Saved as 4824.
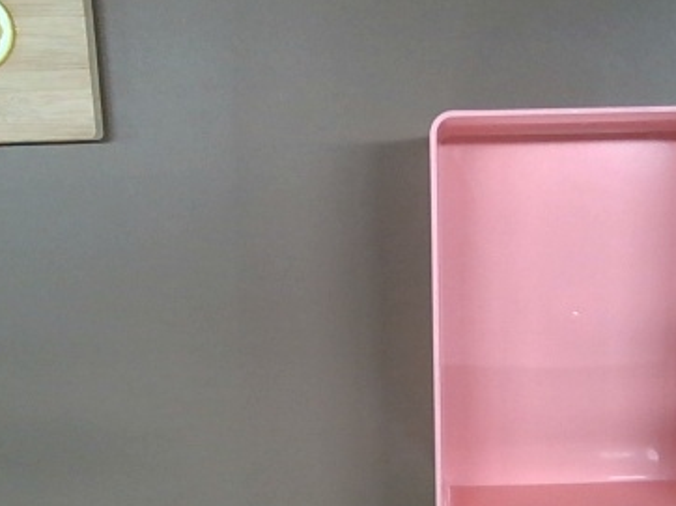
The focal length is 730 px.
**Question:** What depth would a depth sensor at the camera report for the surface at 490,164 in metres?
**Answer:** 0.578 metres

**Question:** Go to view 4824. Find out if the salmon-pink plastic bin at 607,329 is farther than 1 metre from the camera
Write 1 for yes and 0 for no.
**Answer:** 0

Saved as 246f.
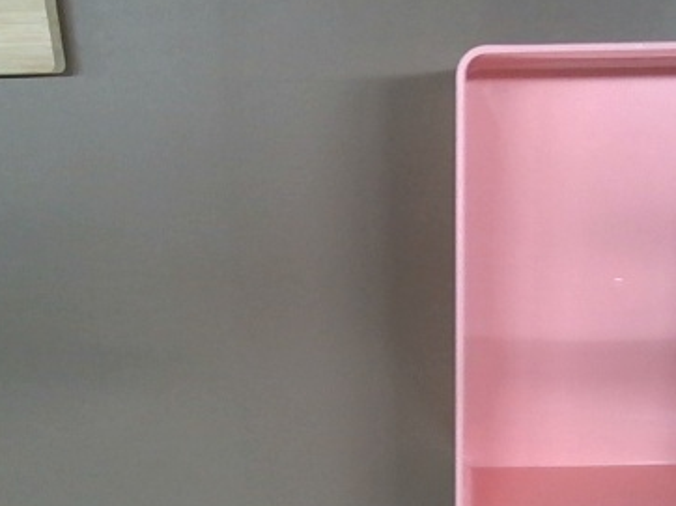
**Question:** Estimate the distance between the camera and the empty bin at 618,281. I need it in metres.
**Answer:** 0.504 metres

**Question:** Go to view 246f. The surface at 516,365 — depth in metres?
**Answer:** 0.525 metres

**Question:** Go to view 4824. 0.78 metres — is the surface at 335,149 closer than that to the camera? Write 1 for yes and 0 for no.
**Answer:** 1

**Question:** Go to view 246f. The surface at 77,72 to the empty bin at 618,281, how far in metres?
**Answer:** 0.400 metres

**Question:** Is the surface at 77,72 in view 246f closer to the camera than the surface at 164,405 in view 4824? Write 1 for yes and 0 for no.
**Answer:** 1

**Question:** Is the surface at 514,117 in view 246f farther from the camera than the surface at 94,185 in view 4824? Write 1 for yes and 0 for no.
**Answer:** 0

